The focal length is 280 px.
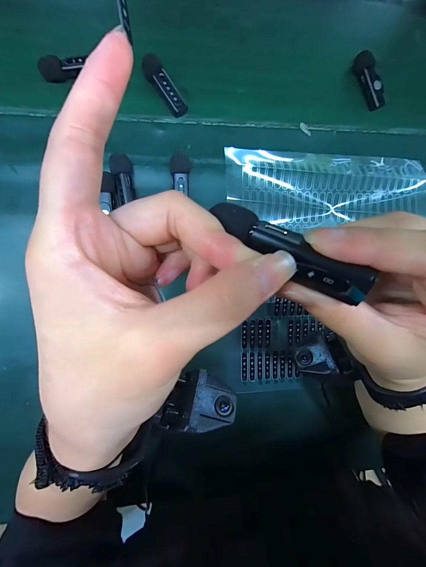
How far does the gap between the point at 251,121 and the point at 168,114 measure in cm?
9.4

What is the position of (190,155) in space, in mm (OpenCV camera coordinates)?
(-24, -137, 294)

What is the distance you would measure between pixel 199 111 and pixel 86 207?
27.4 cm

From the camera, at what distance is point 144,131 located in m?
0.284

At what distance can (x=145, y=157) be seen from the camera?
285mm

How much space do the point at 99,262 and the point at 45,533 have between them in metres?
0.238

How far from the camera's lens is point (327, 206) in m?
0.316

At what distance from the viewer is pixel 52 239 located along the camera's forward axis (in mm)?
81

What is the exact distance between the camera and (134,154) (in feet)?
0.922

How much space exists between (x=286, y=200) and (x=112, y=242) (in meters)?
0.253

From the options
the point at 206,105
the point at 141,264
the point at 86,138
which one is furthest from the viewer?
the point at 206,105

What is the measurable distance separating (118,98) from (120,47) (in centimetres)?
1.4

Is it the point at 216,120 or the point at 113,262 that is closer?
the point at 113,262

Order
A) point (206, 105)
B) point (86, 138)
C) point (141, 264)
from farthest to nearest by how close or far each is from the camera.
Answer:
point (206, 105)
point (141, 264)
point (86, 138)

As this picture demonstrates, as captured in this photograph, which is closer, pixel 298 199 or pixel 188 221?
pixel 188 221

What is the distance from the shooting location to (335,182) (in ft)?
1.008

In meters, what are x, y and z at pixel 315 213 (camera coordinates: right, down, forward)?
(0.117, -0.080, 0.315)

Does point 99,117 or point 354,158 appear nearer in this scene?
point 99,117

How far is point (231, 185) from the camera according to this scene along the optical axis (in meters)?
0.290

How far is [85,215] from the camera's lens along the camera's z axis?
0.085 m

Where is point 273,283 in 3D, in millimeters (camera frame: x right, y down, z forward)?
(20, 0, 89)

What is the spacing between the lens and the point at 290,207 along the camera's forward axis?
0.309 metres

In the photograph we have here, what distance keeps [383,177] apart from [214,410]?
314 mm
